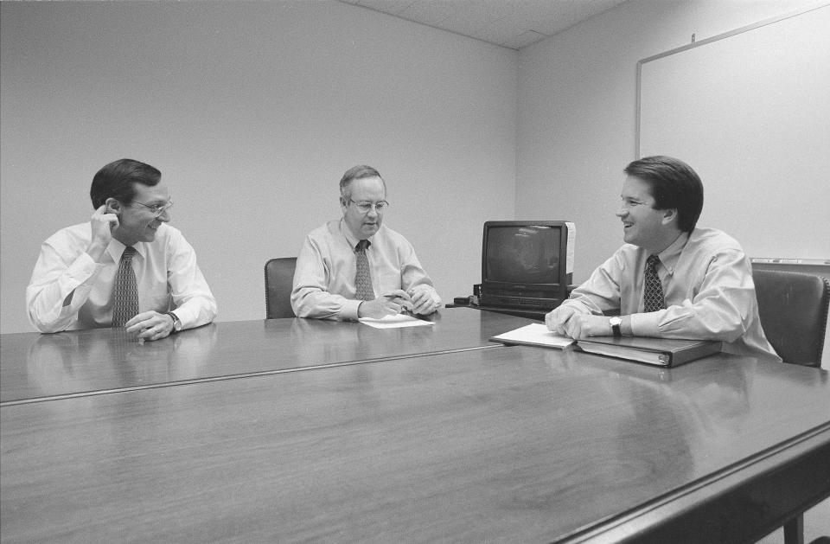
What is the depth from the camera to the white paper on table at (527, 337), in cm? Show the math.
Edge pixels: (493, 336), (572, 344)
True size parallel to the image plane ≈ 24.1 cm
Size in the image = √((572 - 493)² + (344 - 336)²) = 79 px
Focal length ≈ 530 px
Depth = focal length · true size / size in the image = 530 · 24.1 / 79 = 161.7 cm
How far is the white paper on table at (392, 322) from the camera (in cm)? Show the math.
Edge pixels: (368, 326), (433, 321)
True size parallel to the image plane ≈ 24.6 cm
Size in the image = √((433 - 368)² + (326 - 321)²) = 65 px
Depth = focal length · true size / size in the image = 530 · 24.6 / 65 = 200.6 cm
